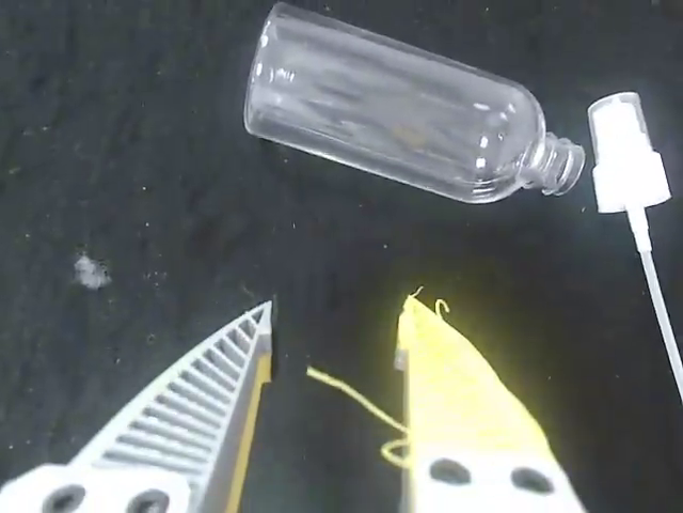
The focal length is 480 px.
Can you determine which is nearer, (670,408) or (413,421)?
(413,421)

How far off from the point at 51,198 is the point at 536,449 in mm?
166

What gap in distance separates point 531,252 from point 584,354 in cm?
4.3

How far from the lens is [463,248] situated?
7.31 inches

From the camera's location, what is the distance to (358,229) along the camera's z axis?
182mm

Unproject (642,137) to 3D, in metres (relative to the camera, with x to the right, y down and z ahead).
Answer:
(0.116, -0.041, 0.179)

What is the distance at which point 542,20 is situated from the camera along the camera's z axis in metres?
0.200

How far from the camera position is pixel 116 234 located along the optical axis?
17.0 centimetres

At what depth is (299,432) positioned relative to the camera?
6.74 inches

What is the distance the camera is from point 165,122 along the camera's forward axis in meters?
0.177

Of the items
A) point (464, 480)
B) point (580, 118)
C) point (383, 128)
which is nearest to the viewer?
point (464, 480)

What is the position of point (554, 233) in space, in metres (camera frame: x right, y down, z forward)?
(0.088, -0.006, 0.190)

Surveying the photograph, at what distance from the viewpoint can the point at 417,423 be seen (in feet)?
0.291

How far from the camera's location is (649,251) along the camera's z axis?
0.177 metres

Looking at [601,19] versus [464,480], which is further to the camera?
[601,19]

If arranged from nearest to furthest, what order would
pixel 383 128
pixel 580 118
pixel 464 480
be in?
pixel 464 480
pixel 383 128
pixel 580 118

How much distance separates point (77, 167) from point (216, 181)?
4.8 cm

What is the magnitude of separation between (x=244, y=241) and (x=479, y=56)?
0.119m

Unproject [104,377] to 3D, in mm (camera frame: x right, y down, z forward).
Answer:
(-76, 44, 166)

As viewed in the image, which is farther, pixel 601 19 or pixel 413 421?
pixel 601 19

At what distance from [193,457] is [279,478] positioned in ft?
0.327

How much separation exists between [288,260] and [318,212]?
0.021m

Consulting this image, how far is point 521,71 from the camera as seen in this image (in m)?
0.196
